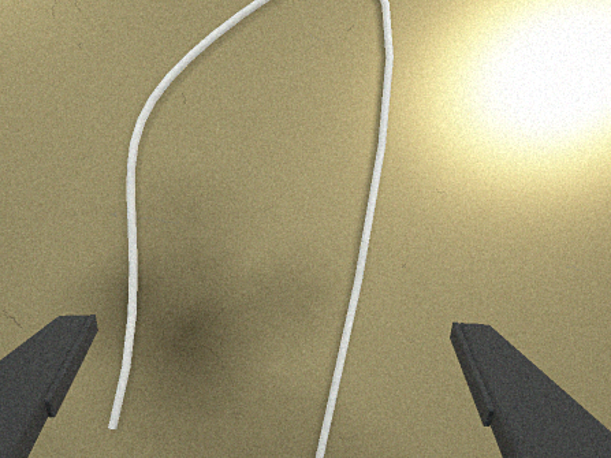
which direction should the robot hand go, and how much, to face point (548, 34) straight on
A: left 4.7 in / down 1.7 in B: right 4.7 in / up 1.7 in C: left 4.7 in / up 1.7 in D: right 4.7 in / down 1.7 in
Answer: B
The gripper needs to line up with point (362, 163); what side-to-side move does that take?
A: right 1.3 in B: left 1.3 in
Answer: A
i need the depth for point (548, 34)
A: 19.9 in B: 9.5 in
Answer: B
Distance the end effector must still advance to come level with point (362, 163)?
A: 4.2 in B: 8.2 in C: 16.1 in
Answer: A
